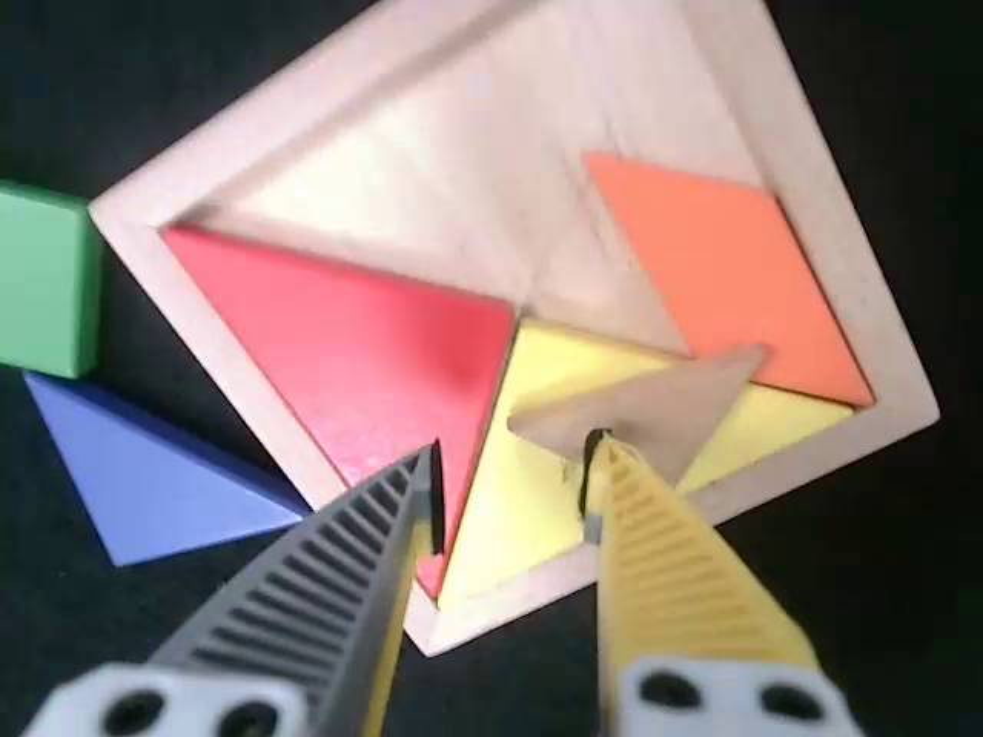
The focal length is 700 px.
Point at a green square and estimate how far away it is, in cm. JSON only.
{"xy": [46, 277], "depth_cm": 13.3}
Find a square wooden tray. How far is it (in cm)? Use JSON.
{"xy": [463, 171], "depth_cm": 13.3}
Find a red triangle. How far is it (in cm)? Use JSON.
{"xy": [361, 353], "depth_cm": 14.0}
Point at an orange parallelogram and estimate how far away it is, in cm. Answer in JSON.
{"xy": [722, 269], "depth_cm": 13.6}
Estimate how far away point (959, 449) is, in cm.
14.6
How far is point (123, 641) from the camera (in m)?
0.165
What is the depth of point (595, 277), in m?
0.139
